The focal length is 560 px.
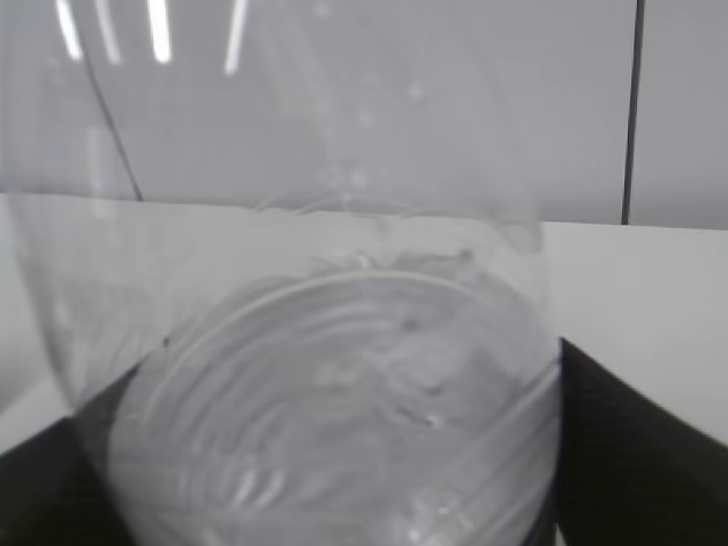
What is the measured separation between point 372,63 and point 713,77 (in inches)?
7.71

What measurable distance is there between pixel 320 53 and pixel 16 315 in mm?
268

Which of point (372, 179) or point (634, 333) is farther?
point (372, 179)

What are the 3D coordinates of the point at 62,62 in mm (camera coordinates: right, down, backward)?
(-244, -171, -458)

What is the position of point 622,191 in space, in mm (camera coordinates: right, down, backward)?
(164, -52, -359)

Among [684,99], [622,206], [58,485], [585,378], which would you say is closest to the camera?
[58,485]

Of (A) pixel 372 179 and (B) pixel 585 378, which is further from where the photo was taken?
(A) pixel 372 179

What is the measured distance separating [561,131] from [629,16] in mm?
73

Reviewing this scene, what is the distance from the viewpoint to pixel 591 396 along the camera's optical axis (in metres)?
0.088

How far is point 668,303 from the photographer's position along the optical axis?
10.98 inches

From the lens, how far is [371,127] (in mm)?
382

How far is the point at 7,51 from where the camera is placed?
18.84 inches

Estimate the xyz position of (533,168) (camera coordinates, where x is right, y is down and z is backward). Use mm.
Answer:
(112, -69, -371)

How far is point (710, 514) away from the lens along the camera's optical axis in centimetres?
6.4

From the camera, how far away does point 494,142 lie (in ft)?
1.197

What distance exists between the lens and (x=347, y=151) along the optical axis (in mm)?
394

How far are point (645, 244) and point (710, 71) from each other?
0.098m

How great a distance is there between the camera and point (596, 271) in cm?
31.0

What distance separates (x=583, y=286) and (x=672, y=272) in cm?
4.6

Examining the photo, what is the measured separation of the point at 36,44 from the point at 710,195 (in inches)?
20.08

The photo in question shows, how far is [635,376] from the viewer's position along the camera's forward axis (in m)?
0.245

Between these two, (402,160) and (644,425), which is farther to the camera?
(402,160)

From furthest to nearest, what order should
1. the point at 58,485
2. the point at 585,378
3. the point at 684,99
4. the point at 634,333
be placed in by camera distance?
the point at 684,99
the point at 634,333
the point at 585,378
the point at 58,485
